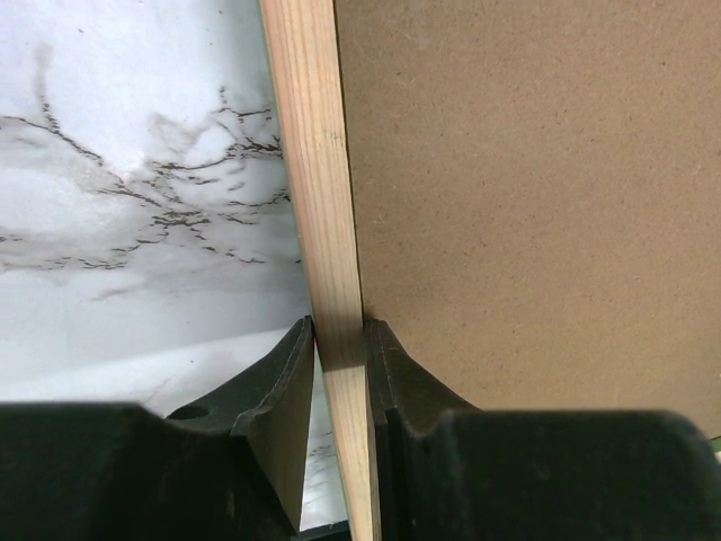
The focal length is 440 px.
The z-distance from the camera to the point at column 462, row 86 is 0.13 metres.
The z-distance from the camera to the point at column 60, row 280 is 0.13 metres.
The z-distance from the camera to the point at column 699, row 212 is 0.17 metres.
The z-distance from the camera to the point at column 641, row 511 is 0.03 metres.
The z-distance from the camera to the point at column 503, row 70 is 0.13 metres.
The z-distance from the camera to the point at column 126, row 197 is 0.12 metres.
